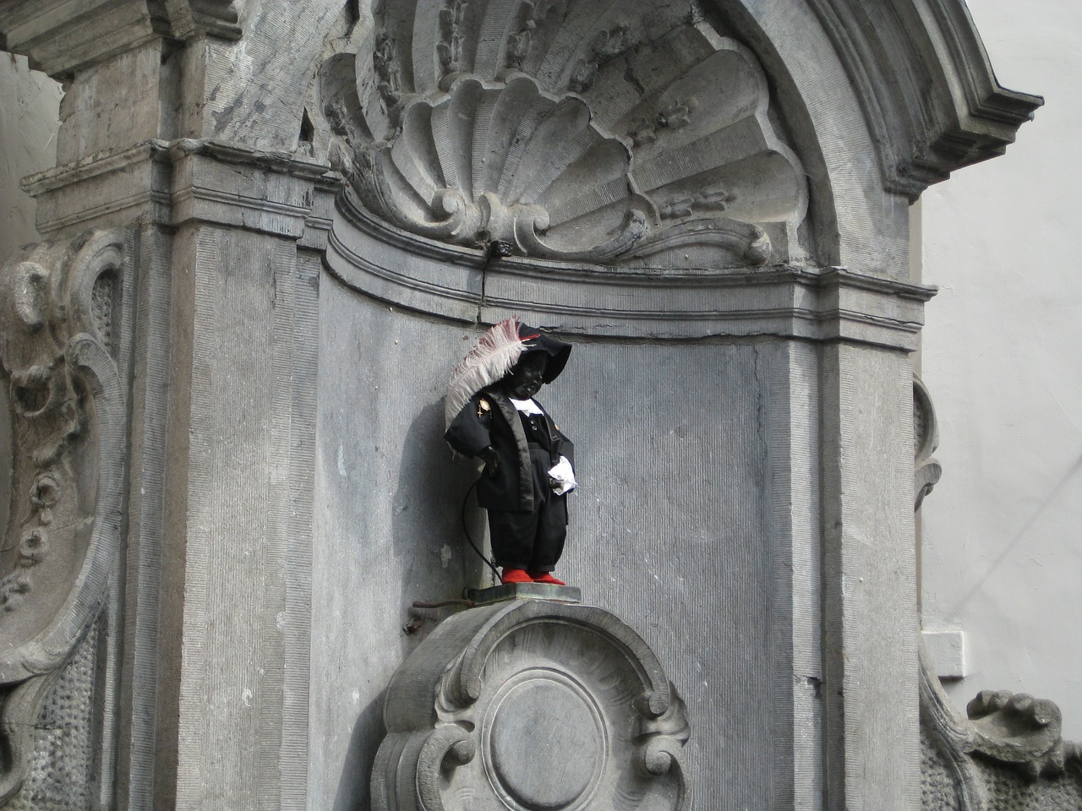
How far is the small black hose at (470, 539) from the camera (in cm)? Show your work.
Endpoints: (475, 481), (500, 580)
Real size ≈ 32.2 cm
Apparent size = √((500 - 475)² + (580 - 481)²) = 102 px
Focal length ≈ 3690 px
Depth = focal length · real size / apparent size = 3690 · 32.2 / 102 = 1164.9 cm
